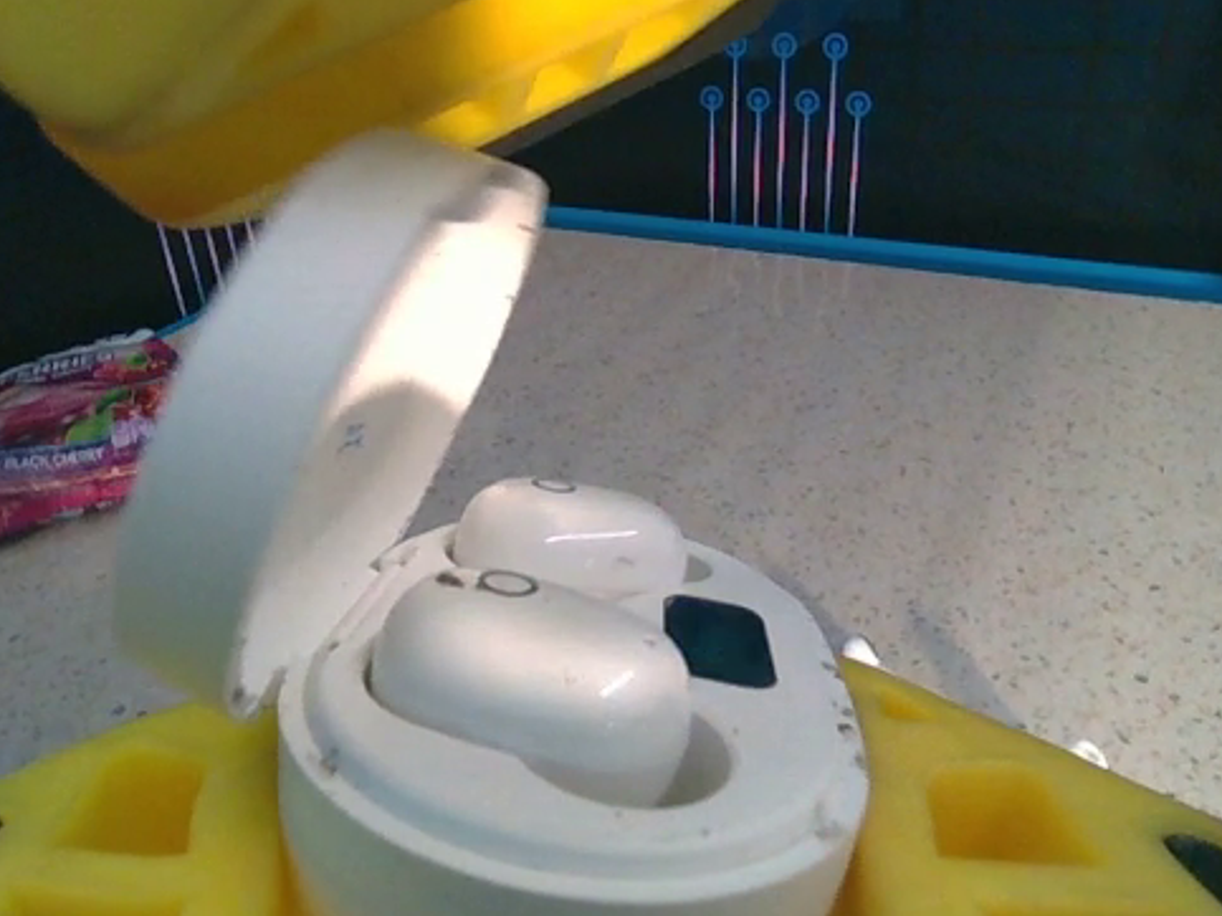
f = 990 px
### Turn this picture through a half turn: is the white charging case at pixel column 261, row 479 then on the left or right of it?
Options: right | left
right

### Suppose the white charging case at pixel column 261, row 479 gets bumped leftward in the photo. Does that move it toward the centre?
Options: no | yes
no

